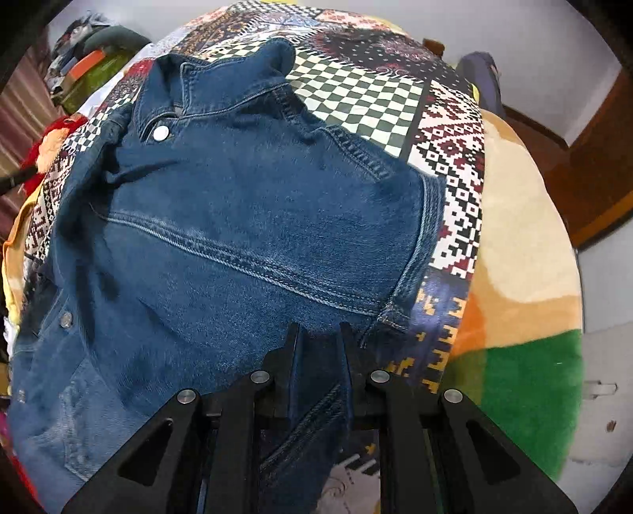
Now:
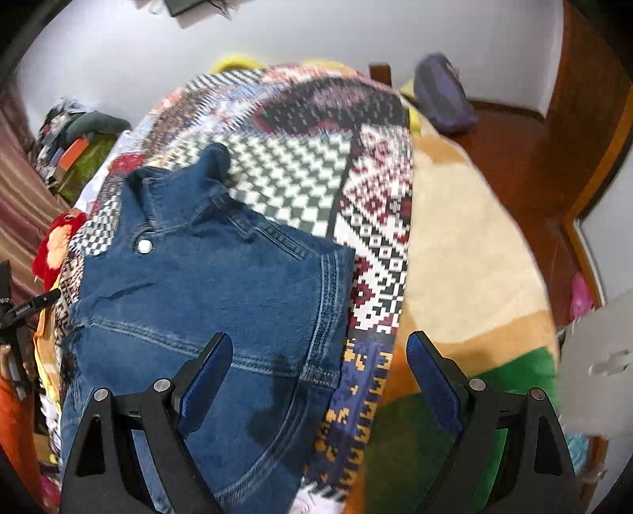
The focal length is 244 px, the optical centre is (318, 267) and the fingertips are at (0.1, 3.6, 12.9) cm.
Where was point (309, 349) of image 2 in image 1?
[397, 283]
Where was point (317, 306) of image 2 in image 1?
[416, 231]
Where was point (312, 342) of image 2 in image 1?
[403, 274]
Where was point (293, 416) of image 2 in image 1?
[360, 364]
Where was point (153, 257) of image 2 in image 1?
[171, 145]
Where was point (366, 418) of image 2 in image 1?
[436, 369]
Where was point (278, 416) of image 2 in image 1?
[343, 362]
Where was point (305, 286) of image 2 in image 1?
[399, 205]
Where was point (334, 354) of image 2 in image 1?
[415, 293]
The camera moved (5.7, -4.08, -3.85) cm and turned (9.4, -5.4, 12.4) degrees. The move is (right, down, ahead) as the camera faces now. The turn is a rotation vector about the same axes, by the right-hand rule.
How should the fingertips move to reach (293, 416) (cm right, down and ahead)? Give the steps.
Same point in image 1: (360, 364)
Lens distortion: large, but it has little effect on this depth
Without the rotation = (360, 364) rotated by (-9.4, 5.4, -12.4) degrees = (415, 401)
Disparity in x = 415 - 293 = 122 px
Pixels from centre = 415 - 318 = 97 px
Depth = (focal length * move right - pixels from centre * move ahead) / disparity = (244 * 5.7 - 97 * (-3.85)) / 122 = (1390.8 - (-373.45)) / 122 = 1764.25 / 122 = 14.5 cm
Right of the camera ≈ -1.7 cm
Down from the camera ≈ 10.3 cm
From the fingertips = (right, down, depth) - fingertips = (-1.7, 10.3, 14.5) - (0.1, 3.6, 12.9) = (-1.8, 6.7, 1.6) cm
Between the fingers? no
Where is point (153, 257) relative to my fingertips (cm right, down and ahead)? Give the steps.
Same point in image 1: (171, 145)
Lens distortion: large, but it has little effect on this depth
Without the rotation = (171, 145) rotated by (-9.4, 5.4, -12.4) degrees = (191, 224)
Disparity in x = 191 - 153 = 38 px
Pixels from centre = 191 - 318 = -127 px
Depth = (focal length * move right - pixels from centre * move ahead) / disparity = (244 * 5.7 - (-127) * (-3.85)) / 38 = (1390.8 - 488.95) / 38 = 901.85 / 38 = 23.7 cm
Right of the camera ≈ -19.3 cm
Down from the camera ≈ -1.1 cm
From the fingertips = (right, down, depth) - fingertips = (-19.3, -1.1, 23.7) - (0.1, 3.6, 12.9) = (-19.4, -4.7, 10.8) cm
Between the fingers? no
